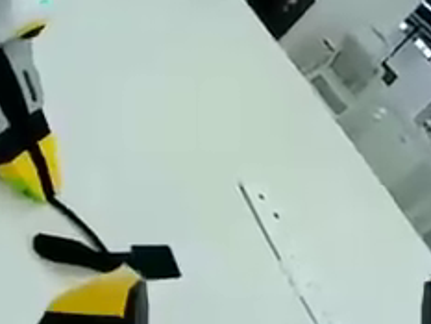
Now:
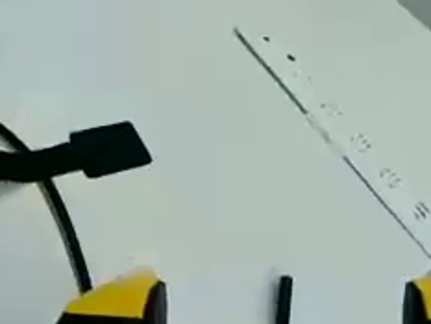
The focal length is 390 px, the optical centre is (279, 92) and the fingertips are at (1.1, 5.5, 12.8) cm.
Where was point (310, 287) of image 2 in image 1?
out of view
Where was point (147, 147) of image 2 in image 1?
[178, 265]
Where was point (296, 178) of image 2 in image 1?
[267, 305]
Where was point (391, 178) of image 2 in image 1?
[330, 318]
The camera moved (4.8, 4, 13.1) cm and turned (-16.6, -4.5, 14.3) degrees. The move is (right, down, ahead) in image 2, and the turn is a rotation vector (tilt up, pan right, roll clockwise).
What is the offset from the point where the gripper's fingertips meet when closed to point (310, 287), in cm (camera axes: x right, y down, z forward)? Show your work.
Match in image 1: out of view, so can't triangulate
Depth by eye ≈ 21.6 cm
Right of the camera ≈ 1.9 cm
Down from the camera ≈ 11.9 cm
From the fingertips = (right, down, depth) - fingertips = (1.9, 11.9, 21.6) - (1.1, 5.5, 12.8) = (0.8, 6.4, 8.8) cm
Between the fingers? no
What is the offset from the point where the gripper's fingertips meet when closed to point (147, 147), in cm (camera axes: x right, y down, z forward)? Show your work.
Match in image 1: (178, 265)
Lens distortion: noticeable, but triangulation still works here
Corrected for the turn = (178, 265) rotated by (16.6, 4.5, -14.3) degrees = (245, 155)
Disparity in x = 245 - 147 = 98 px
Pixels from centre = 245 - 279 = -34 px
Depth = (focal length · move right - pixels from centre · move ahead) / disparity = (390 · 4.8 - (-34) · 13.1) / 98 = (1872 - (-445.4)) / 98 = 2317.4 / 98 = 23.6 cm
Right of the camera ≈ -8.4 cm
Down from the camera ≈ 3.5 cm
From the fingertips = (right, down, depth) - fingertips = (-8.4, 3.5, 23.6) - (1.1, 5.5, 12.8) = (-9.5, -2.0, 10.8) cm
Between the fingers? no
